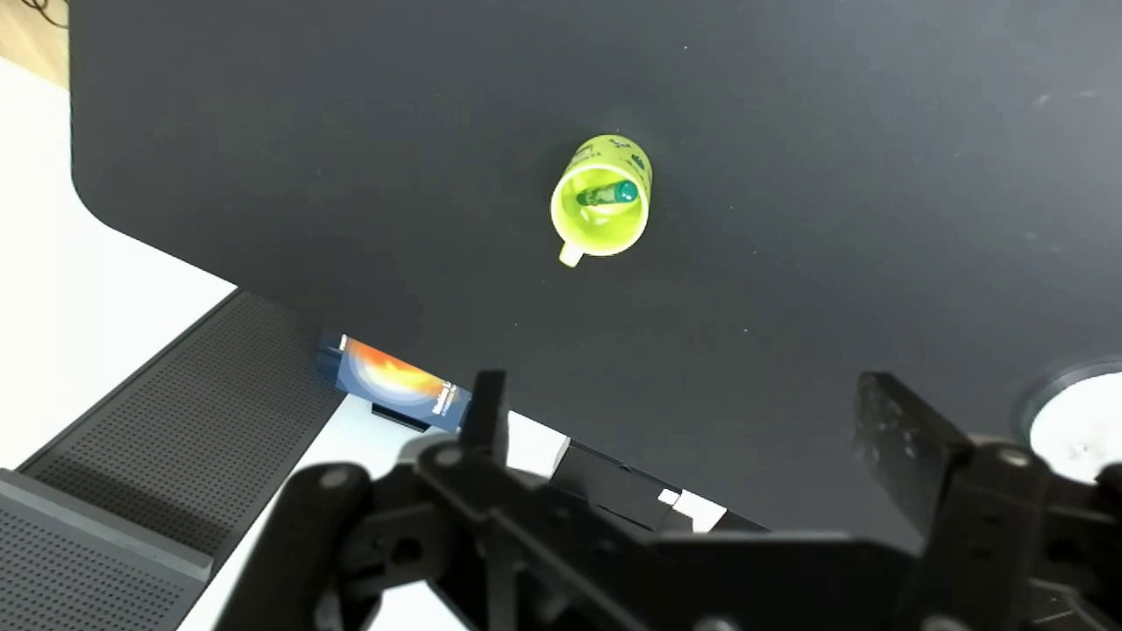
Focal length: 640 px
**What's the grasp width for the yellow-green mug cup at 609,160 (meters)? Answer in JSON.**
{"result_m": 0.093}

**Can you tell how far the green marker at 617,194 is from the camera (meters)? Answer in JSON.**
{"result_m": 0.547}

